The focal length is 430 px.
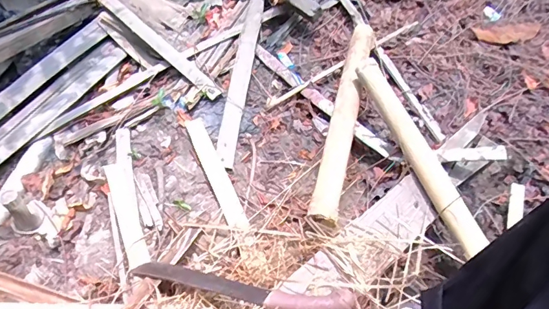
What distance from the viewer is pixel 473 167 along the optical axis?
85.2 cm

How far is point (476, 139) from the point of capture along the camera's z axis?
0.93m

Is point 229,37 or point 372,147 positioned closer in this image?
point 372,147

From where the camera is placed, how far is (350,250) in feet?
2.32

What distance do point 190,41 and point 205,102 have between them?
0.26 meters

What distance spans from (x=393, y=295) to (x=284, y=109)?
532 millimetres

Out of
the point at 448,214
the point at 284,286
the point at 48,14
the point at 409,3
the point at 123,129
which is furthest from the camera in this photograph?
the point at 409,3

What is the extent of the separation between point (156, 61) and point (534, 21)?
43.25 inches

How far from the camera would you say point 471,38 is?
47.55 inches

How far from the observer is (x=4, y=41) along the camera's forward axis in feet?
3.57

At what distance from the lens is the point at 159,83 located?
1119 mm

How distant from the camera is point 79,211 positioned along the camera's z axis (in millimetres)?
931

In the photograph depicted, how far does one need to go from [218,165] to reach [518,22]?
100.3 centimetres

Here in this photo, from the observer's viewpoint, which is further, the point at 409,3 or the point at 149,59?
the point at 409,3

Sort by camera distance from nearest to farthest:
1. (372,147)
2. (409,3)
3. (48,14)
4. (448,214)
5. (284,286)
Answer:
(284,286) < (448,214) < (372,147) < (48,14) < (409,3)

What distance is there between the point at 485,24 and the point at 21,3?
146.9 centimetres

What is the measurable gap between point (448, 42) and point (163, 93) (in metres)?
0.81

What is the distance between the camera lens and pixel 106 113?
42.84 inches

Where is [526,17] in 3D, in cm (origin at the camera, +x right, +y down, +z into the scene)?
(76.0, -41.4, 128.2)

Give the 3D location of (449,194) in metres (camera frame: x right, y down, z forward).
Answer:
(0.317, 0.073, 0.769)

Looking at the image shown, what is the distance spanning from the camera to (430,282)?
0.80 metres

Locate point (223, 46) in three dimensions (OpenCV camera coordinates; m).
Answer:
(-0.141, -0.297, 1.179)

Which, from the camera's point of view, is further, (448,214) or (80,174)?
(80,174)
